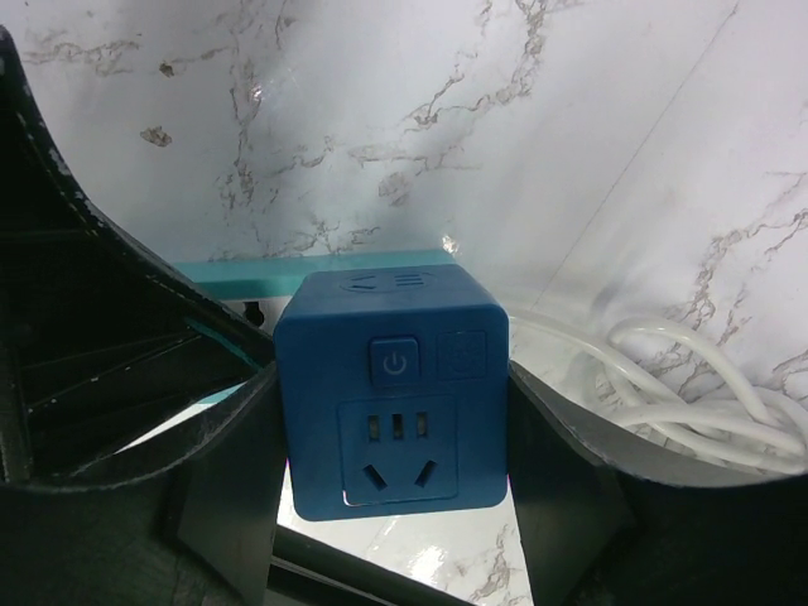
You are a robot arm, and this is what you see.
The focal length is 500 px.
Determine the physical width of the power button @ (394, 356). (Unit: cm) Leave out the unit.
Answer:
1.2
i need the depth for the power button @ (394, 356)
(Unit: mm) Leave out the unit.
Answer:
123
